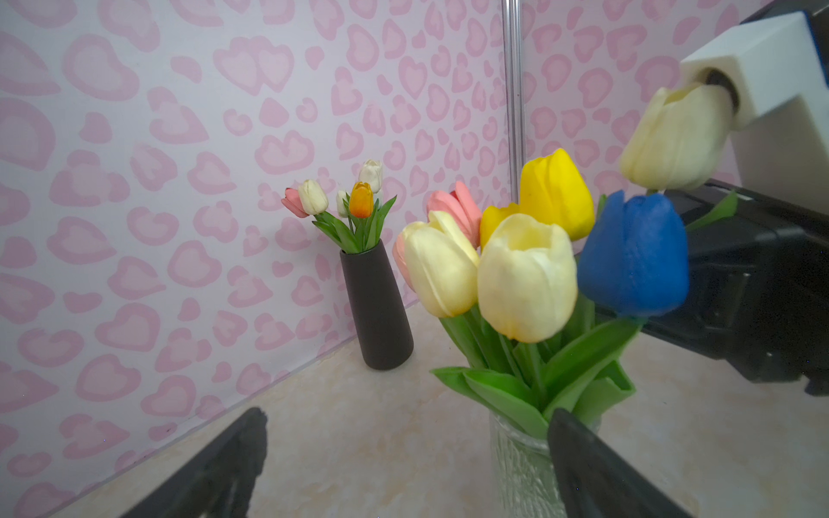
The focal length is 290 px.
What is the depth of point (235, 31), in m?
0.444
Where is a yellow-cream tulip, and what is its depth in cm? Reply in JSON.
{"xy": [528, 290], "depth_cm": 9.4}
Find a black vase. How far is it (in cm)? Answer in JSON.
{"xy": [381, 322], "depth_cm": 48.2}
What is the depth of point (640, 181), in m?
0.146
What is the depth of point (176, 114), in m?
0.425
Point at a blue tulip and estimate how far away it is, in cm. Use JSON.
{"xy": [634, 254], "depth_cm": 10.2}
